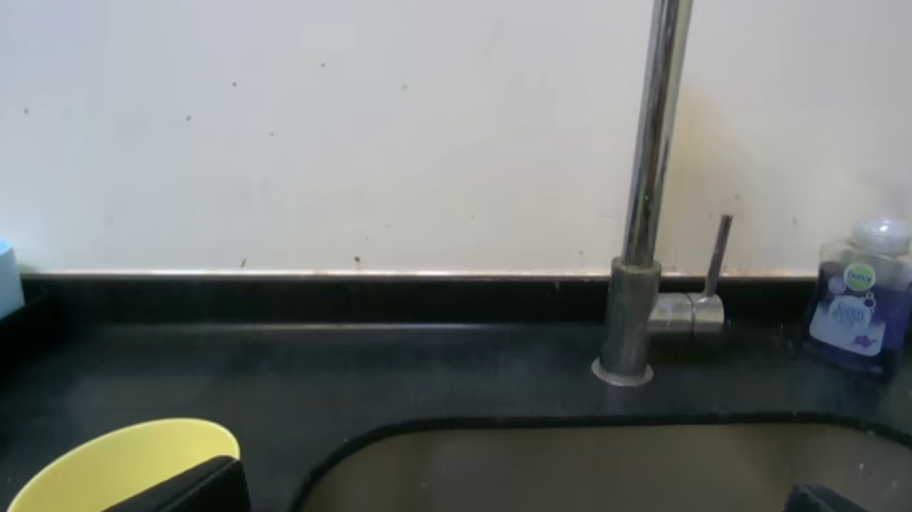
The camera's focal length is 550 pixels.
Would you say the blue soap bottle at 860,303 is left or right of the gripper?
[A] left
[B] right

B

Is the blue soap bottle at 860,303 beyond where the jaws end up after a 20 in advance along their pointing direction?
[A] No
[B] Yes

A

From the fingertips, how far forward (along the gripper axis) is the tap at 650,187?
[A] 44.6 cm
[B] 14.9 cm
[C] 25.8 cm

C

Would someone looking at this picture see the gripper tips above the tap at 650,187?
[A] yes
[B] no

B

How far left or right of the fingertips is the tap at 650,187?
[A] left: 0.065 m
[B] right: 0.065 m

B

